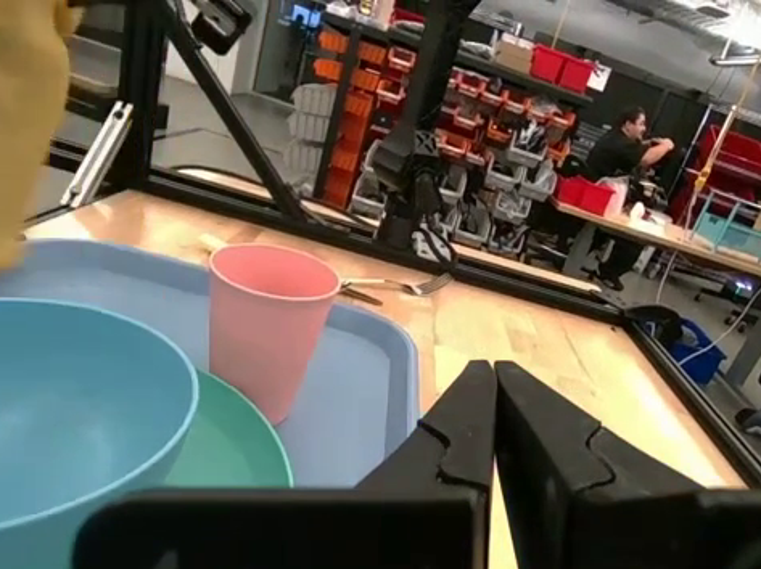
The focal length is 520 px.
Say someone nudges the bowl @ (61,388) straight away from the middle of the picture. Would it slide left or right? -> Left.
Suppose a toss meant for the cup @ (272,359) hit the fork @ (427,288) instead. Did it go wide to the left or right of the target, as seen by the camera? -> Right.
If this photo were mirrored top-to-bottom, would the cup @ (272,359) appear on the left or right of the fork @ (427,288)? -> Left.
